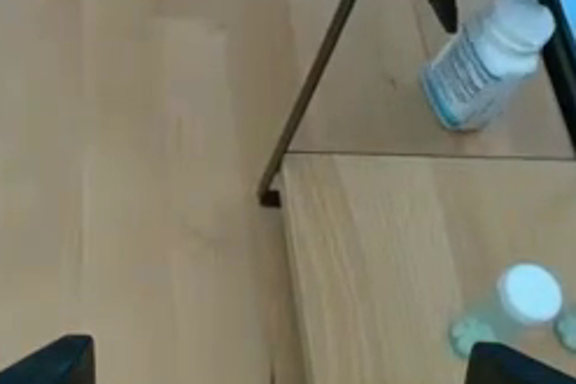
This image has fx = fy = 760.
Facing the lens head-on, would the large white bottle at [483, 61] be off to your left or right?
Answer: Left.
If the items were numbered upward starting from the bottom of the picture, which of the white-capped bottle at [521, 308] or the large white bottle at [483, 61] gets the smaller number?
Answer: The white-capped bottle.
If this photo were rotated a quarter turn anticlockwise, which part would the white-capped bottle at [521, 308] end up in, top or bottom?
Answer: Top.
